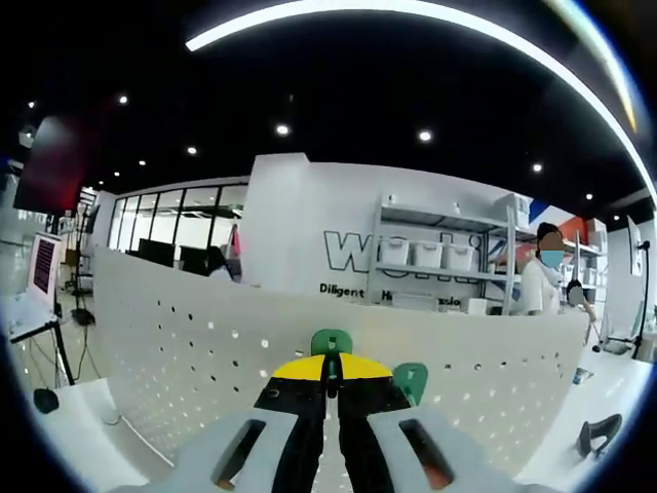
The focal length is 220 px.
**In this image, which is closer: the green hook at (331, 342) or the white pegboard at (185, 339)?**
The green hook.

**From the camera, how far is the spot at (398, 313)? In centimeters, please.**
12.9cm.

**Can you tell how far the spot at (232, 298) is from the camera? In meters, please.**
0.148m.

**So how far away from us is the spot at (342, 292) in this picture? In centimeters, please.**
254.5cm.

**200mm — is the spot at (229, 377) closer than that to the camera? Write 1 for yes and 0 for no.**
1

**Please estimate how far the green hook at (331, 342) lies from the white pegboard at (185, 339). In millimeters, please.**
139mm.

